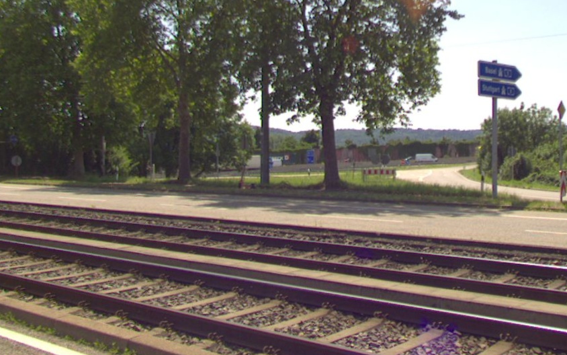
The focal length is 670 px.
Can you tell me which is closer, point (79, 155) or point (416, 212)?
point (416, 212)

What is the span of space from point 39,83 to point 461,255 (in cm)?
4657

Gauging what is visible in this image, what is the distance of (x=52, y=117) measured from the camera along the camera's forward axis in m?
57.6

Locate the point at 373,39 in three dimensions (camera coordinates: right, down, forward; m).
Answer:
(3.94, -5.84, 28.65)

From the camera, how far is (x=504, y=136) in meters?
77.5

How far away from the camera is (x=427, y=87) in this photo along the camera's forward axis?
3640 cm

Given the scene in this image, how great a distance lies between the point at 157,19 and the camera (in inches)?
1619

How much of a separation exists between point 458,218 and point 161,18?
72.1ft

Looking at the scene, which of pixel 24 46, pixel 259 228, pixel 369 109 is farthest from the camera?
pixel 24 46

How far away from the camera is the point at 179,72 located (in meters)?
41.8

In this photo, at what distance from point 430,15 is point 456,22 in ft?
4.51

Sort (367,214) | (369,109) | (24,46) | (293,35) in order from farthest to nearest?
(24,46), (369,109), (293,35), (367,214)

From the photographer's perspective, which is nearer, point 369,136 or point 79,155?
point 369,136

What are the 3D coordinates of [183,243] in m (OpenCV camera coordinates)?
(-1.89, 1.22, 13.22)

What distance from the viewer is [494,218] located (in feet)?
60.9

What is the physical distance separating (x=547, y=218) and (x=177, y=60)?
26.9 m

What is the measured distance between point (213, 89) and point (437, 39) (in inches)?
557

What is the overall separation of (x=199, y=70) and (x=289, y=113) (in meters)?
8.97

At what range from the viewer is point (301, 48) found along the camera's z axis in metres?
28.7

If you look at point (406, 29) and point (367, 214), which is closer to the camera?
point (367, 214)

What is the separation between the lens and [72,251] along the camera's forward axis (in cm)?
1143

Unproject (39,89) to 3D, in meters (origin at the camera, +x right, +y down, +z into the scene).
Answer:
(-17.62, -6.35, 50.75)

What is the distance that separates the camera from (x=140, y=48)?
120 feet
